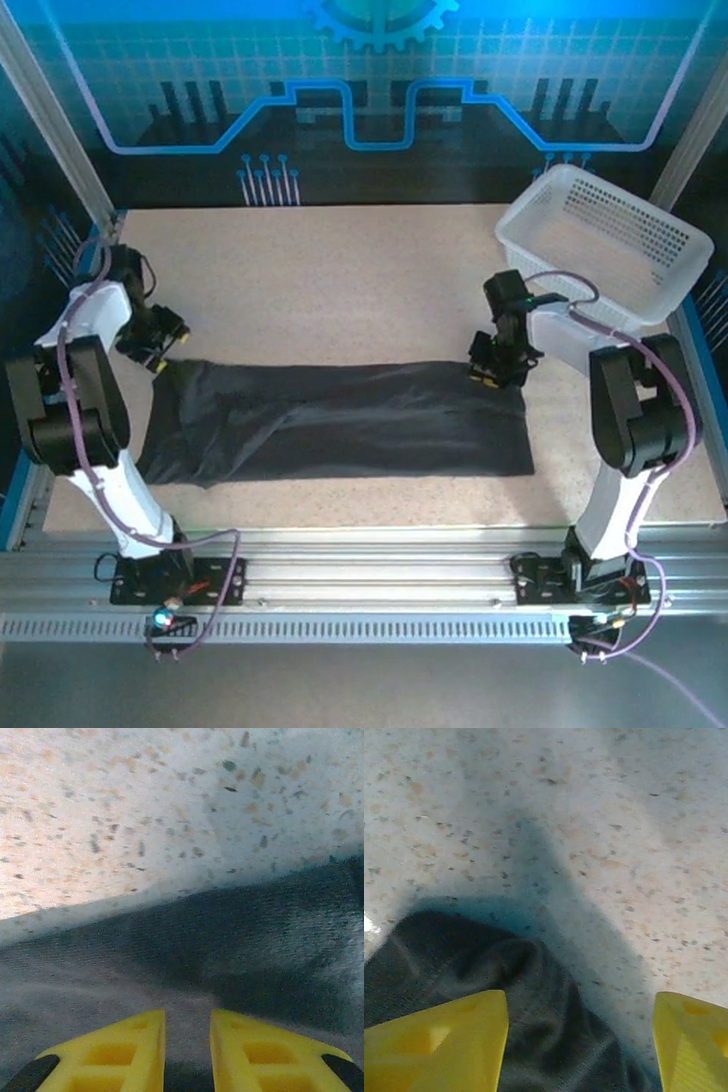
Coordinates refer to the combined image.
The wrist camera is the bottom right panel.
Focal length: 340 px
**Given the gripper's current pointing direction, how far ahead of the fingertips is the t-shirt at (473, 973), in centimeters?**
1.7 cm

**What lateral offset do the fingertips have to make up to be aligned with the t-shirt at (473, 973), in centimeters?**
left 3.5 cm

